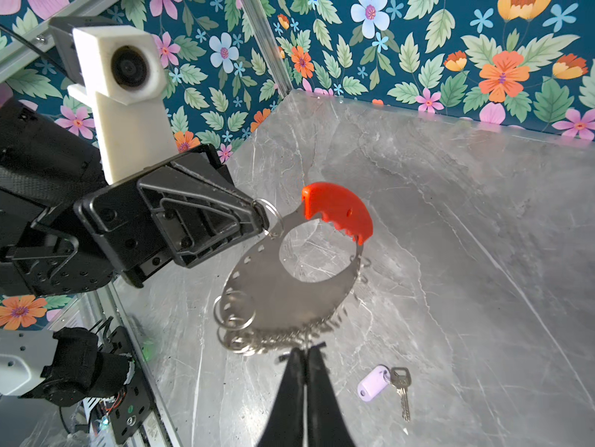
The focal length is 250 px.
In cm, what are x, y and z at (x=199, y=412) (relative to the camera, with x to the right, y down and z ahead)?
(-15.1, 27.5, 40.3)

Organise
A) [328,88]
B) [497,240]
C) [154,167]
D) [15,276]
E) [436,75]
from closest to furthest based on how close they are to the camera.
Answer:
1. [154,167]
2. [15,276]
3. [497,240]
4. [436,75]
5. [328,88]

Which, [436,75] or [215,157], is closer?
[215,157]

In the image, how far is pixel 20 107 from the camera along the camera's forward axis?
17.7 cm

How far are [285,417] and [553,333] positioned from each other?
38.5 cm

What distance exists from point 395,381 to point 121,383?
1.510 feet

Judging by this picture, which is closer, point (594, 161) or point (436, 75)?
point (594, 161)

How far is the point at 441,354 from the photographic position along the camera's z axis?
12.62 inches

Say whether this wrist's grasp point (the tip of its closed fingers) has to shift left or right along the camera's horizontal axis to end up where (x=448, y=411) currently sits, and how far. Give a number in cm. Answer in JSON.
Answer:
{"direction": "right", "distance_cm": 17.4}

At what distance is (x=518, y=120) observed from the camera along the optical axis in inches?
17.46

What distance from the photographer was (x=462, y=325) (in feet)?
1.07

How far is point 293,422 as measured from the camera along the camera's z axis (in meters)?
0.06

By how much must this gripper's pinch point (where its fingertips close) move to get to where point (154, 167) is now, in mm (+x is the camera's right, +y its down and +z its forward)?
(-96, -82, 71)

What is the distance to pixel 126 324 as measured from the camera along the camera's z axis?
1.802ft

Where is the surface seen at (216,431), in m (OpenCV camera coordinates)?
(-0.118, 0.284, 0.380)

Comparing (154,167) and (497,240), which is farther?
(497,240)

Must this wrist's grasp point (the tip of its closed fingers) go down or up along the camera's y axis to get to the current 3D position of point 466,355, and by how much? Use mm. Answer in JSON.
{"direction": "down", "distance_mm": 106}

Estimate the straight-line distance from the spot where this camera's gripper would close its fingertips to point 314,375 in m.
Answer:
0.02

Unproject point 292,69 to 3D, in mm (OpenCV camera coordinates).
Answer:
(-13, -448, 765)

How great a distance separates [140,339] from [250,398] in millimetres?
282

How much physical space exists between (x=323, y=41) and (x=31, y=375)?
2.561 feet

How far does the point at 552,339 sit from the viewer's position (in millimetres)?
287

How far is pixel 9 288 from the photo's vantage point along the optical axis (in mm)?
217

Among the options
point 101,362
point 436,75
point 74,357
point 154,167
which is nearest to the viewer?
point 154,167

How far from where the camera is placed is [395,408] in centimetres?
31.3

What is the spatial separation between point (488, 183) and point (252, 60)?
0.69 m

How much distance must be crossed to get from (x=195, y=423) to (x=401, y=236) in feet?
1.40
